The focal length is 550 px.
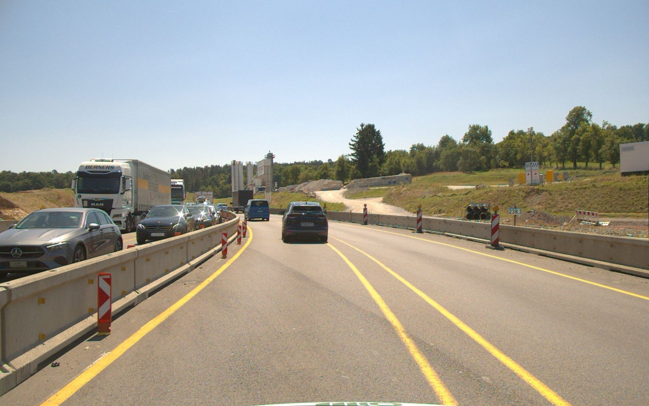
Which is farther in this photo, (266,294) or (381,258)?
(381,258)

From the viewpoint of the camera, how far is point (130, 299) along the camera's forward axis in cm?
796

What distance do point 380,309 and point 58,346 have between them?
434cm

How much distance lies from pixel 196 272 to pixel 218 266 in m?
1.16

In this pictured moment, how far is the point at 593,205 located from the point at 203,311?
172 feet

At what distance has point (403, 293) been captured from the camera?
944 centimetres

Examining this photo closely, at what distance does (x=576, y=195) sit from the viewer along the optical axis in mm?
55511

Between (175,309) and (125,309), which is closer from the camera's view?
(125,309)

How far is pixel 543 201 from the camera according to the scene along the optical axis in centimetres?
5808

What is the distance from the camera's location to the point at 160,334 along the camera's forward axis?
6.44 m

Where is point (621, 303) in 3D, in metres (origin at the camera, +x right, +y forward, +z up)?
(4.64, 8.67, -1.57)

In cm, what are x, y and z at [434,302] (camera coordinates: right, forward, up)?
(165, 861, -155)

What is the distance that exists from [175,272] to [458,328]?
627 cm

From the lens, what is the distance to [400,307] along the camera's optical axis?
8.12 metres

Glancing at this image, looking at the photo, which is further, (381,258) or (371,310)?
(381,258)

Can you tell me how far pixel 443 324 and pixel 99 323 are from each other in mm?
4183

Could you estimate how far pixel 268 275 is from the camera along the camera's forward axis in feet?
38.4

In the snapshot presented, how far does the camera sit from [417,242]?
72.0ft

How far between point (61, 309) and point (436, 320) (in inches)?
177

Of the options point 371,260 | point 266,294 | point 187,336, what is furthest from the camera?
point 371,260

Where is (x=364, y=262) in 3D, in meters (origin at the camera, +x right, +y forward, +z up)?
(0.91, 14.54, -1.59)

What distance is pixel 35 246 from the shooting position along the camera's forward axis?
1031 centimetres

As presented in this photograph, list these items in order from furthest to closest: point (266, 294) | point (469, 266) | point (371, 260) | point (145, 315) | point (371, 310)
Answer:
point (371, 260) → point (469, 266) → point (266, 294) → point (371, 310) → point (145, 315)
